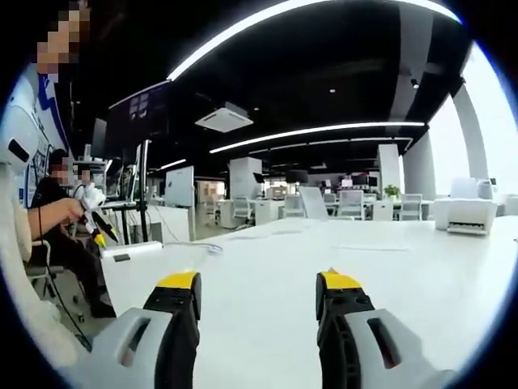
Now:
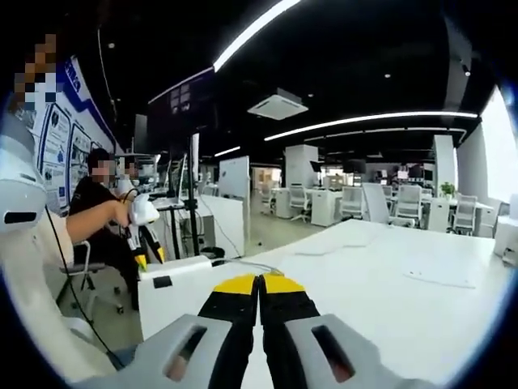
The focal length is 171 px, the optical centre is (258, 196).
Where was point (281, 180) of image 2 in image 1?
[225, 193]
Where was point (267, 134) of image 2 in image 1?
[213, 146]
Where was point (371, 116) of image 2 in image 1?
[315, 128]
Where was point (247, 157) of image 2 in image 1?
[192, 167]
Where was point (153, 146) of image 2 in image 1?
[109, 150]
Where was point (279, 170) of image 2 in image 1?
[224, 184]
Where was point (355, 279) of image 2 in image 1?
[286, 250]
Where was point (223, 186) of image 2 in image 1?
[169, 197]
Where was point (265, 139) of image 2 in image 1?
[210, 152]
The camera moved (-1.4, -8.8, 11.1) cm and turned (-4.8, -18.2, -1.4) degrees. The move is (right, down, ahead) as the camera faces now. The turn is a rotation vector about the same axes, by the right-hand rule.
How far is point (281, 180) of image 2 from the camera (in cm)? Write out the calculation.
Same point in image 1: (225, 193)
Lens distortion: small
Corrected for the turn = (225, 193) rotated by (4.8, 18.2, 1.4) degrees = (280, 178)
Parallax in y = 178 - 180 = -2 px, too small to triangulate
Estimated depth ≈ 512.3 cm
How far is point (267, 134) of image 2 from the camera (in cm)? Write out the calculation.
Same point in image 1: (213, 146)
Lens distortion: small
Corrected for the turn = (213, 146) rotated by (4.8, 18.2, 1.4) degrees = (269, 131)
Parallax in y = 131 - 134 = -3 px, too small to triangulate
Estimated depth ≈ 476.1 cm
